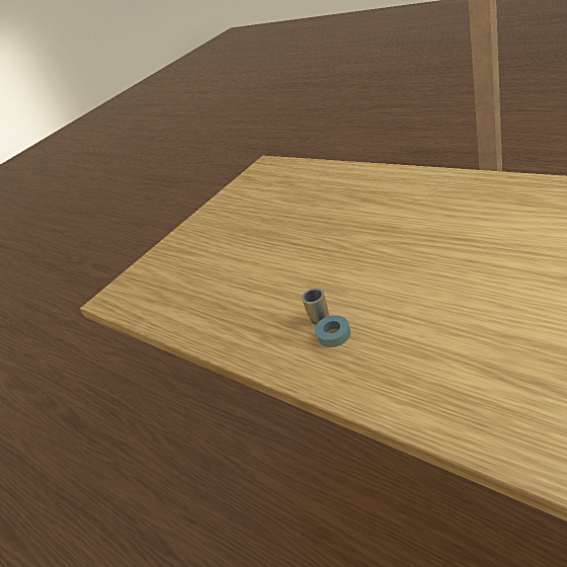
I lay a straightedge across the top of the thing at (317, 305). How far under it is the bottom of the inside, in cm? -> 5.4
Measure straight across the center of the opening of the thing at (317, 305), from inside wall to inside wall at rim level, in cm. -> 3.3
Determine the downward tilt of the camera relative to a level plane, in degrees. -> 36
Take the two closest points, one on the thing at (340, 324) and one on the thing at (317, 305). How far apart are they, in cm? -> 0.7
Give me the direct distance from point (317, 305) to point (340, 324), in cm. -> 5.5
